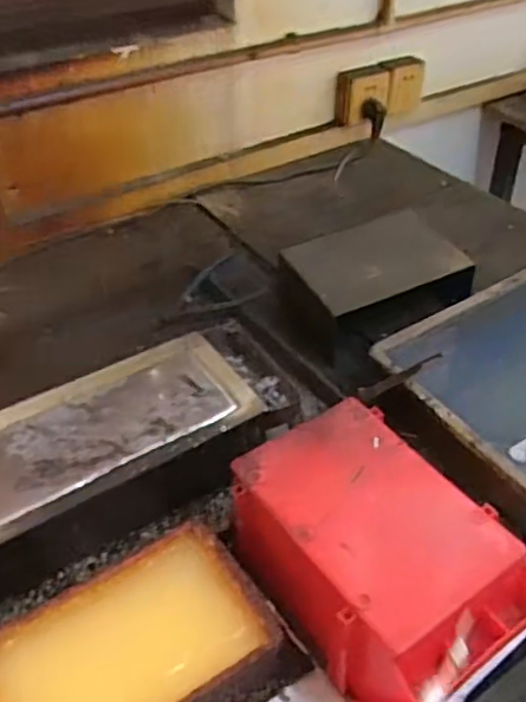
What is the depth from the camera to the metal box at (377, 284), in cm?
90.9
